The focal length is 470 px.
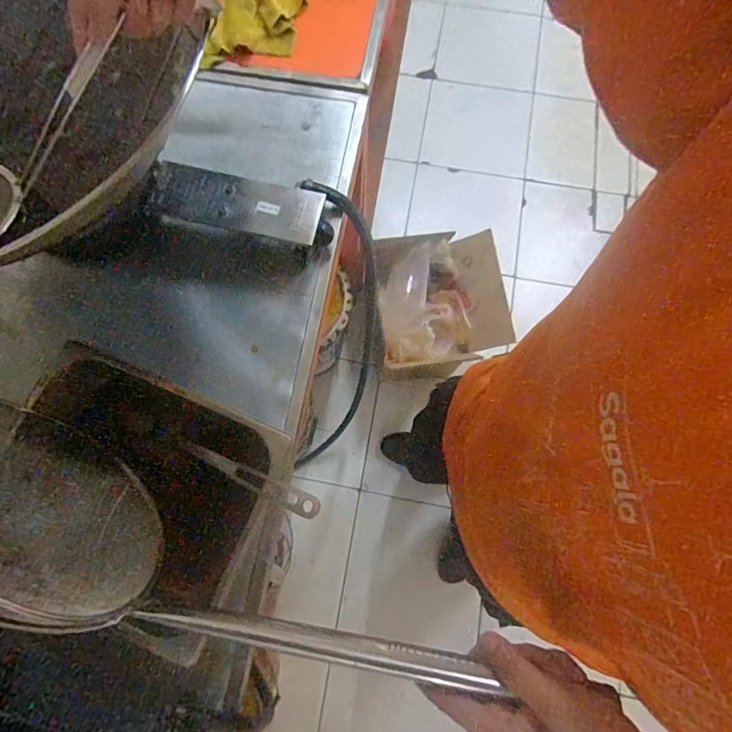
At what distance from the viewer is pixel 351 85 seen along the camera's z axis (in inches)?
30.73

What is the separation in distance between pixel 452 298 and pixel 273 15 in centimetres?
82.7

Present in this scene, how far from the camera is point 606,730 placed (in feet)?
1.012

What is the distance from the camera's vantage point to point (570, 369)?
1.551 feet

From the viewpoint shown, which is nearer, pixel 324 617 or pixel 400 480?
pixel 324 617

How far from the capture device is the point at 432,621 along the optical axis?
1336mm

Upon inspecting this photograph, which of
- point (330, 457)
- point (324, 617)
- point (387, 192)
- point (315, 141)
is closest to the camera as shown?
point (315, 141)

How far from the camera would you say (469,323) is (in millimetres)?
1378

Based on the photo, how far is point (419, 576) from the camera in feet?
4.592

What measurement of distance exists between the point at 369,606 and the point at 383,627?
64mm

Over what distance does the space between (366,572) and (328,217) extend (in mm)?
1072

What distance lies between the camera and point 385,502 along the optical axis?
1.476m

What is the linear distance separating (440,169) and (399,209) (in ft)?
0.743

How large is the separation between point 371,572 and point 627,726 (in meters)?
1.151

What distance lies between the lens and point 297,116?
0.779 metres

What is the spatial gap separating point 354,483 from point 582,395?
1105mm

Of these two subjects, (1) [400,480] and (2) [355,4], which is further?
(1) [400,480]

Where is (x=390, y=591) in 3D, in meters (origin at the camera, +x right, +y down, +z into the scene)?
(0.070, 0.657, 1.373)

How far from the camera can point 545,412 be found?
48.1 cm

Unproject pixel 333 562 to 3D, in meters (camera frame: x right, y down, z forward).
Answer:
(-0.098, 0.589, 1.404)

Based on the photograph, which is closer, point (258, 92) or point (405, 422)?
point (258, 92)

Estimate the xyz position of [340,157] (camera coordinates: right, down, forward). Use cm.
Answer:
(-4.4, -35.0, 77.1)

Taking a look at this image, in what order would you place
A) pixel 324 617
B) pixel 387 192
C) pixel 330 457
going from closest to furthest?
pixel 324 617
pixel 330 457
pixel 387 192
